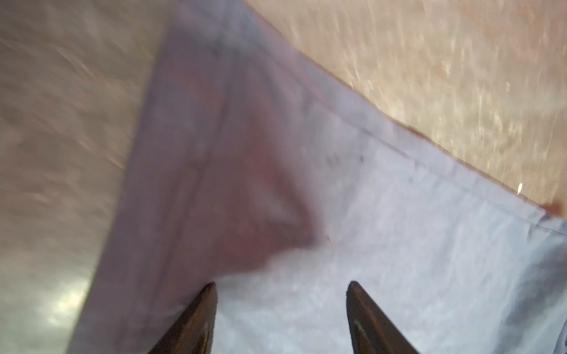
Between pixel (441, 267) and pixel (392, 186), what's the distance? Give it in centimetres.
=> 8.6
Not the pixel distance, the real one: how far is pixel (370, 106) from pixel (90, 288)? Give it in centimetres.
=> 15.4
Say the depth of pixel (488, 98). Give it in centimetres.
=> 16.8
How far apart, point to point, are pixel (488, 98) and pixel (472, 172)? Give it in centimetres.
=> 5.6
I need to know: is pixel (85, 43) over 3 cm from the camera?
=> Yes.
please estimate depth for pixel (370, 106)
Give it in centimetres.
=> 12.2
